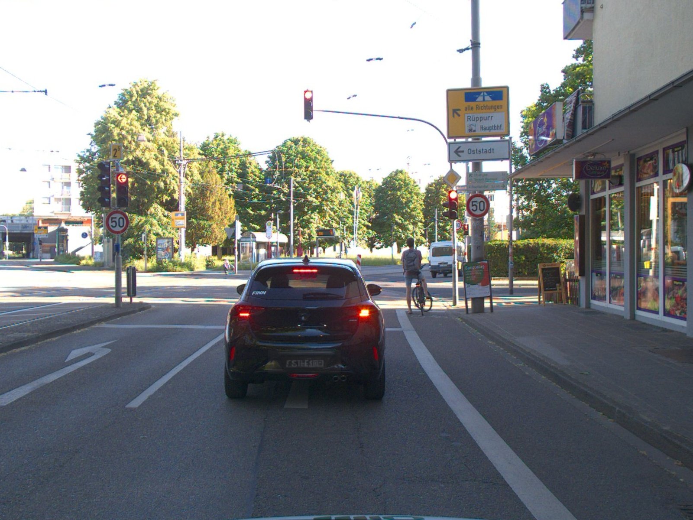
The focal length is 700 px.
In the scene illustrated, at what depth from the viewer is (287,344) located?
6.98 metres

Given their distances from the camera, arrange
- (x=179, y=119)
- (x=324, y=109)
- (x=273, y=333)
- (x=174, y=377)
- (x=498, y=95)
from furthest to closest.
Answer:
1. (x=179, y=119)
2. (x=324, y=109)
3. (x=498, y=95)
4. (x=174, y=377)
5. (x=273, y=333)

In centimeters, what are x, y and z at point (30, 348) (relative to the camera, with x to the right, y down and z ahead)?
(-495, 132, 1085)

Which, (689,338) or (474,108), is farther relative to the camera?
(474,108)

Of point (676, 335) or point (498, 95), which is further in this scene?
point (498, 95)

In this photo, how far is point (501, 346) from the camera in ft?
38.2

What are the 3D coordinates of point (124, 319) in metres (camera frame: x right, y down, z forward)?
(-4.99, 1.27, 15.67)

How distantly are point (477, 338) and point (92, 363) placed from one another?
668cm

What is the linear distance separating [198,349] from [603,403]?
6200 mm

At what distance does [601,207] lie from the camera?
17.0 meters

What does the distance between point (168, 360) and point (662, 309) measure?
28.3 feet

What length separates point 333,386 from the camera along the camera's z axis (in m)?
7.53

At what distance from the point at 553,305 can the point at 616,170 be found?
4.10 meters

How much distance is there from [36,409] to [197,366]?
112 inches

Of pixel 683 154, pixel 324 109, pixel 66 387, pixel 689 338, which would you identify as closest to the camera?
pixel 66 387

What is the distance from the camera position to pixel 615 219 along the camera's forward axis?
1552 cm

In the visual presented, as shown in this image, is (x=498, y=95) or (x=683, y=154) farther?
(x=498, y=95)

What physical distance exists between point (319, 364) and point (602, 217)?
11.9m

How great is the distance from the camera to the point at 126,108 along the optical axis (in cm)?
5891

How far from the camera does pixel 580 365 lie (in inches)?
350

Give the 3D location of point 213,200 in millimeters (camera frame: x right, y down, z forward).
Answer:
(-11878, -5025, 62258)

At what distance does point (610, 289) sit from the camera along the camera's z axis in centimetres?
1550

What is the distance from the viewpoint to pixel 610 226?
50.5 feet
